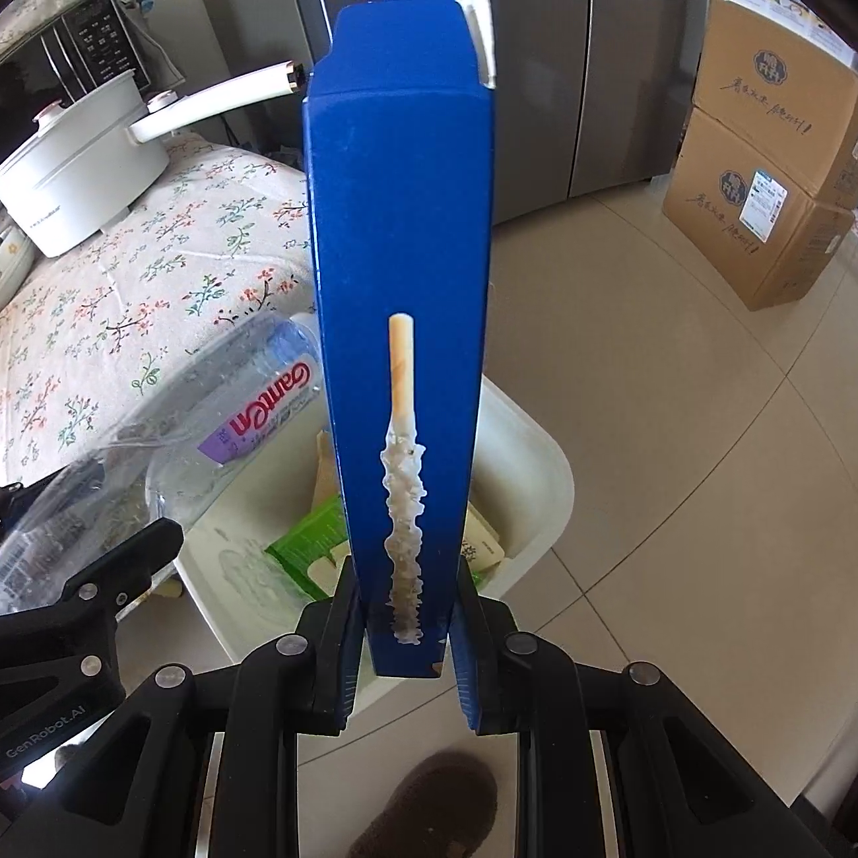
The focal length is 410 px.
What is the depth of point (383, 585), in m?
0.096
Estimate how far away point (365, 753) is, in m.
0.396
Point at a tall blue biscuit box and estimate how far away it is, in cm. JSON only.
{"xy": [404, 264], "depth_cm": 5.2}
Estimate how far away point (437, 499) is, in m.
0.079
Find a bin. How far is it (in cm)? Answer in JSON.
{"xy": [542, 474], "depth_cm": 23.2}
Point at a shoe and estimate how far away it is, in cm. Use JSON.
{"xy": [437, 804], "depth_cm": 29.3}
